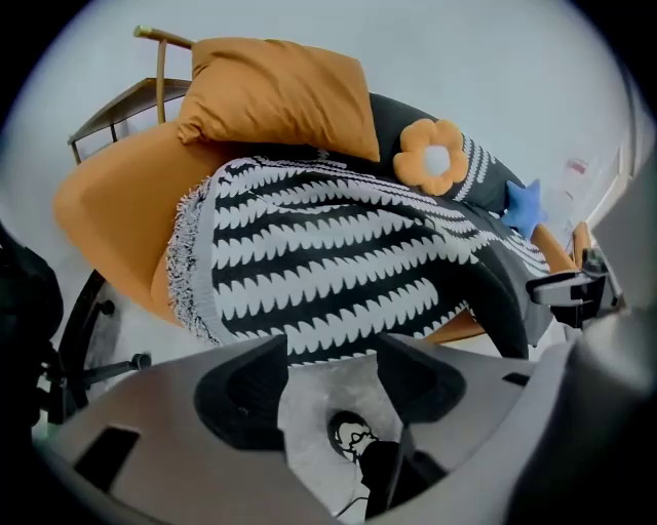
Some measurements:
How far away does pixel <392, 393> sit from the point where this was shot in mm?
about 63 mm
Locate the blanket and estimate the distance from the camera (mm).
<330, 257>, 202 mm
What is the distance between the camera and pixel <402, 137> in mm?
about 413 mm
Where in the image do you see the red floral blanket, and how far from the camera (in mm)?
not visible
